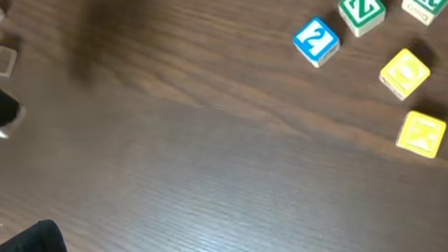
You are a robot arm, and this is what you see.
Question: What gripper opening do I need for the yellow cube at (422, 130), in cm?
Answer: 3.1 cm wide.

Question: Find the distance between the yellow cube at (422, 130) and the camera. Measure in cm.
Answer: The depth is 34.0 cm.

